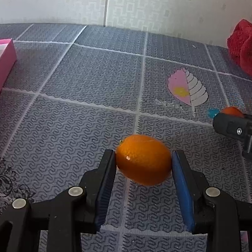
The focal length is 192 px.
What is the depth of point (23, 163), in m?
0.123
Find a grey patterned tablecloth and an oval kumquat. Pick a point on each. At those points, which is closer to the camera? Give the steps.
Grey patterned tablecloth: pixel (88, 106), depth ≈ 17.7 cm
Oval kumquat: pixel (143, 159), depth ≈ 11.2 cm
Comparison: 11.2 < 17.7
Closer: oval kumquat
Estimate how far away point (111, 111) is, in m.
0.176
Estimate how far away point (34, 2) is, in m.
0.271
